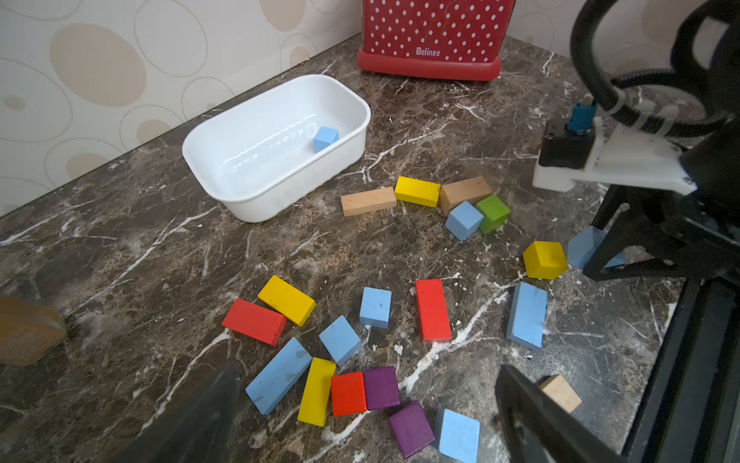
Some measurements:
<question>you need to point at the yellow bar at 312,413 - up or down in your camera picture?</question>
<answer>down</answer>
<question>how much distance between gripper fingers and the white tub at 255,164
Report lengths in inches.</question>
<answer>15.4in</answer>
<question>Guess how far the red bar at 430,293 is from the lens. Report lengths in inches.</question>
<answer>11.3in</answer>
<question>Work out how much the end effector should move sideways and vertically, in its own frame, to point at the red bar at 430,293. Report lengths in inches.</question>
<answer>2.7in right / 3.9in down</answer>
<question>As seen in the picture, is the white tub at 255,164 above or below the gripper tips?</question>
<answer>above</answer>
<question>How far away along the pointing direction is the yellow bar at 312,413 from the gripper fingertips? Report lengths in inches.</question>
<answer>3.0in</answer>
